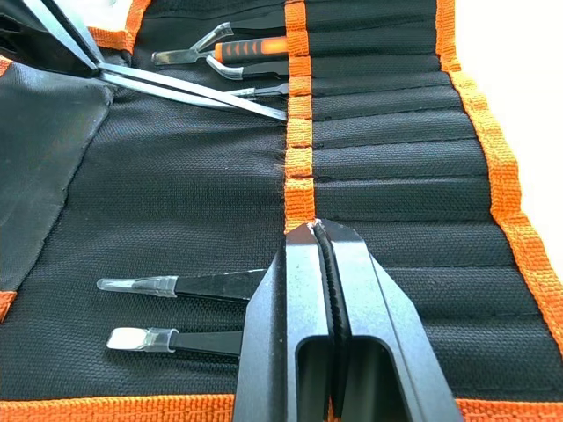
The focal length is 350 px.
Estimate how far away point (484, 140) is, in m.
0.126
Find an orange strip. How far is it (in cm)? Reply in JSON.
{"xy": [300, 191], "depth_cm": 12.2}
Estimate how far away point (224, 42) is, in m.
0.170
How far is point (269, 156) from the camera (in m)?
0.135
